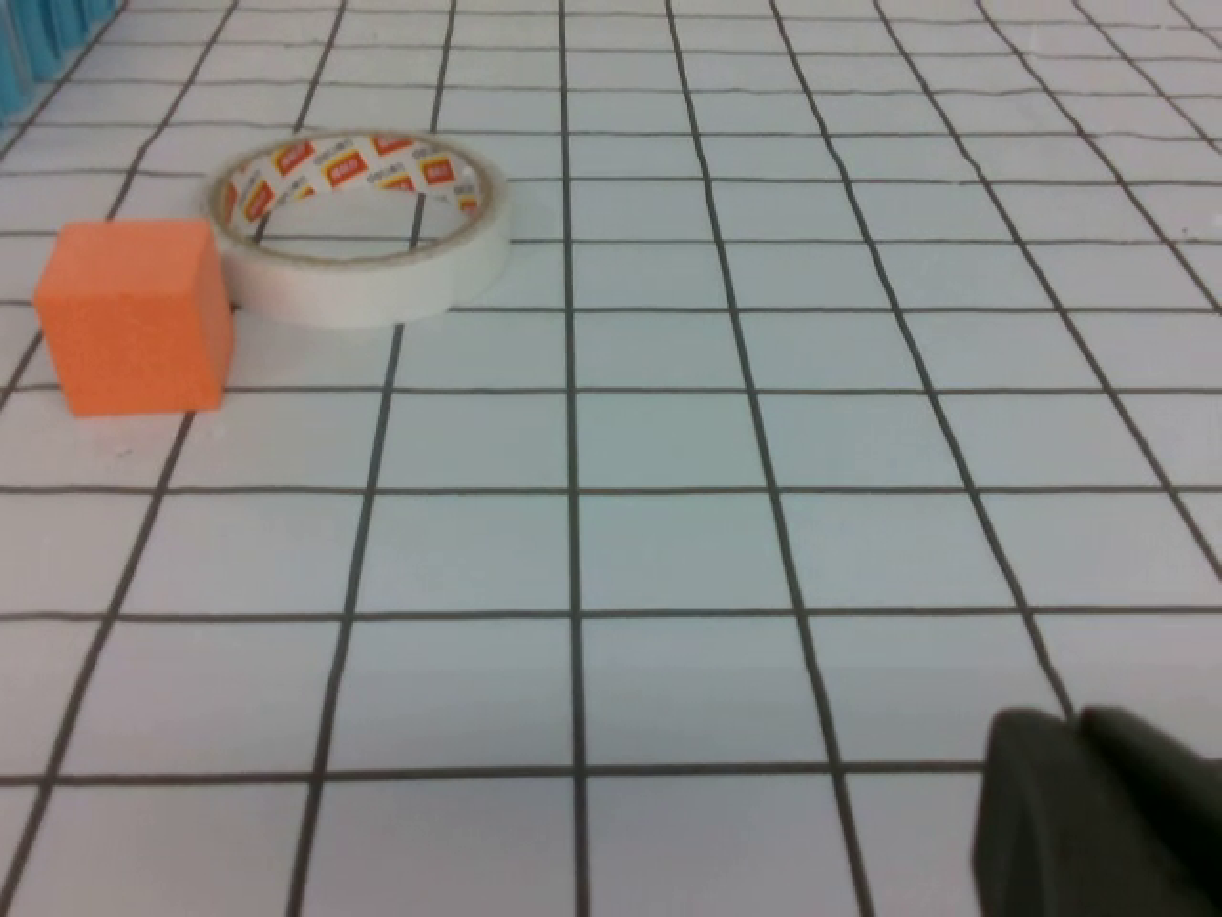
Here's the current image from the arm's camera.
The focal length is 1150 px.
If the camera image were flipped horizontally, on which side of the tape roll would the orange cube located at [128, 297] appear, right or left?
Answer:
right
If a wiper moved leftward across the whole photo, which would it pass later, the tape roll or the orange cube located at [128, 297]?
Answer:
the orange cube
